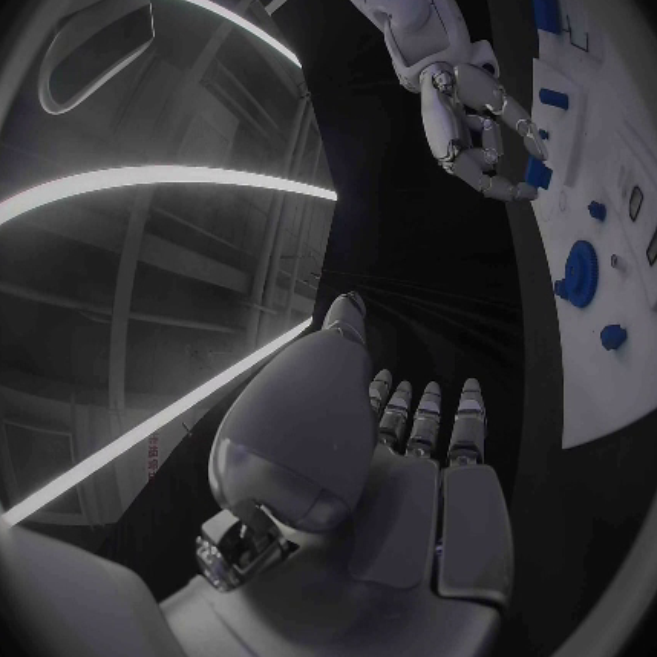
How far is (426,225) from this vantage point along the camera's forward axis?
3.714ft

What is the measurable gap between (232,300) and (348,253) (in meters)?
1.64

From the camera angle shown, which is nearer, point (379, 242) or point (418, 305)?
point (418, 305)

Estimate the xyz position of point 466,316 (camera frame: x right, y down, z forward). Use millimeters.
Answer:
(687, -42, 897)

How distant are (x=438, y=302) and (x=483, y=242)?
365 millimetres

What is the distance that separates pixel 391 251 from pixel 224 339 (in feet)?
7.15

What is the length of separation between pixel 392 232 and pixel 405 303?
0.46 meters

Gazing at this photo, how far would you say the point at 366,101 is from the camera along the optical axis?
38.22 inches

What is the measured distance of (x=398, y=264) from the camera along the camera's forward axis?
1247 mm

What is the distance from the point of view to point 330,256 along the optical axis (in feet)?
5.38

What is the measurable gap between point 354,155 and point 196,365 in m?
2.51

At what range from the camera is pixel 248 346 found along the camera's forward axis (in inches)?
88.64

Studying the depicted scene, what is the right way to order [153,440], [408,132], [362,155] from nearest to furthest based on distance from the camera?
[408,132] → [362,155] → [153,440]

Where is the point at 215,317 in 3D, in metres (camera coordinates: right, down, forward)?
(-1.369, -0.093, 2.284)

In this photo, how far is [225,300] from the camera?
2.37m

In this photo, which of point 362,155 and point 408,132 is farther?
point 362,155

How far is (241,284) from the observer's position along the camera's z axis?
2.30 metres

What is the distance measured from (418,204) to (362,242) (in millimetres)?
479

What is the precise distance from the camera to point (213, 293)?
2.24 metres

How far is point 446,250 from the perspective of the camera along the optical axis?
3.426 feet

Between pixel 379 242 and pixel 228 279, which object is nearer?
pixel 379 242

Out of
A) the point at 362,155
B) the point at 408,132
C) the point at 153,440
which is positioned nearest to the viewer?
the point at 408,132

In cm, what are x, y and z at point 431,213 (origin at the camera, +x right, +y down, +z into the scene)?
(62.2, -55.0, 108.2)
